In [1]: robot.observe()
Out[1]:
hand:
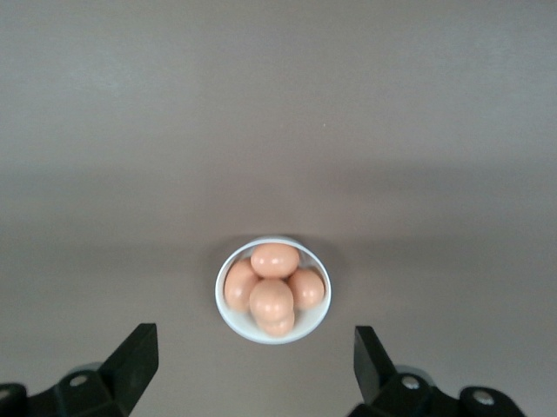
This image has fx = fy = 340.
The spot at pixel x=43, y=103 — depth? about 33.9 centimeters
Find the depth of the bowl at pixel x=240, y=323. about 36.6 centimeters
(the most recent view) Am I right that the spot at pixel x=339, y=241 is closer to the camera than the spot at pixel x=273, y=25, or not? no
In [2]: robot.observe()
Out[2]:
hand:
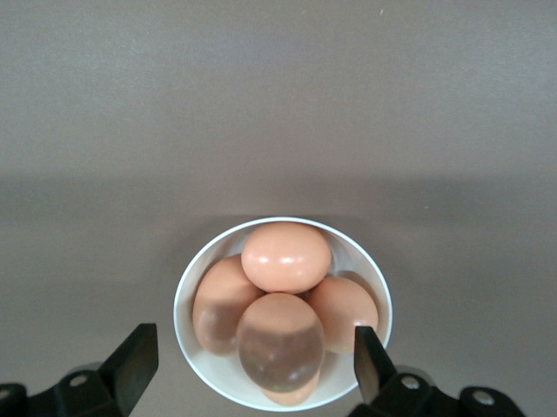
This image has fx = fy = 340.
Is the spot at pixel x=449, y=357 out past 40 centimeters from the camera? no
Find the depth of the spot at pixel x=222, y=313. about 18.6 centimeters
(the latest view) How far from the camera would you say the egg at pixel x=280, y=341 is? about 16.1 centimeters
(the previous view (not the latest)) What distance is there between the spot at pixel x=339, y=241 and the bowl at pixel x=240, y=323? about 14.0 centimeters
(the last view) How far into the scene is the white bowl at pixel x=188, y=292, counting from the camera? about 19.2 centimeters
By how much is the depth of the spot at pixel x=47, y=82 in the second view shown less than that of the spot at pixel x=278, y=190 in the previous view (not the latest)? 16.5 centimeters
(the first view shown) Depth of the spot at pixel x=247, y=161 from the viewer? about 35.5 centimeters
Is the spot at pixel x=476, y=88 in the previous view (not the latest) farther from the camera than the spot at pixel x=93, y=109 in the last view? yes
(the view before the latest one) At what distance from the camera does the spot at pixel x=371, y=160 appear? about 35.4 centimeters
